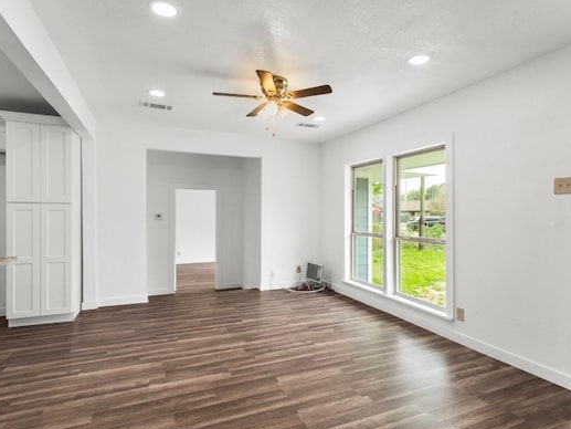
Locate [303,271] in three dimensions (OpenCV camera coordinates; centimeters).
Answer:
(34, 106, 623)

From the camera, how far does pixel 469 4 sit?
2087 mm

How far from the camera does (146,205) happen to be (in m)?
5.59

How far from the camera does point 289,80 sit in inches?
130

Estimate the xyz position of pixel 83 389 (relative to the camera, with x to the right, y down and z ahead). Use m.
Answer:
(-1.56, 1.35, 2.62)

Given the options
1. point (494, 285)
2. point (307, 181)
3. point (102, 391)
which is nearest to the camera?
point (102, 391)

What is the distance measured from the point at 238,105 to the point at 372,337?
125 inches

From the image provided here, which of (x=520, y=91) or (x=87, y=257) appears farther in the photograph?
(x=87, y=257)

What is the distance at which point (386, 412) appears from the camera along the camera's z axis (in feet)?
7.53

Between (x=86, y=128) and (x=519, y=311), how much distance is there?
5.04 m

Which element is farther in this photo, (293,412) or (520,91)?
(520,91)

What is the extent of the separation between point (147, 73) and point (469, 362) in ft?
13.4

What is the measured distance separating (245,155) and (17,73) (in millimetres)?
3129

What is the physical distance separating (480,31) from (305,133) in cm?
328

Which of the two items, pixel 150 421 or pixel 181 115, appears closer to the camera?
pixel 150 421

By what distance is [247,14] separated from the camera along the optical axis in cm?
222

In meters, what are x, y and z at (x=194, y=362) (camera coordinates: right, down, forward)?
(-0.83, 1.36, 3.11)

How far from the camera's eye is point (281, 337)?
3.70 metres

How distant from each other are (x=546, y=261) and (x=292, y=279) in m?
4.04

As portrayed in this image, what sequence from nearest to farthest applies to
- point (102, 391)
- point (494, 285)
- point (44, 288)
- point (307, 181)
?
point (102, 391) → point (494, 285) → point (44, 288) → point (307, 181)

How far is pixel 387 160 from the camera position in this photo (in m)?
4.61

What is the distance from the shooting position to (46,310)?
13.6ft

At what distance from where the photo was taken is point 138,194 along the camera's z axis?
5.04 metres
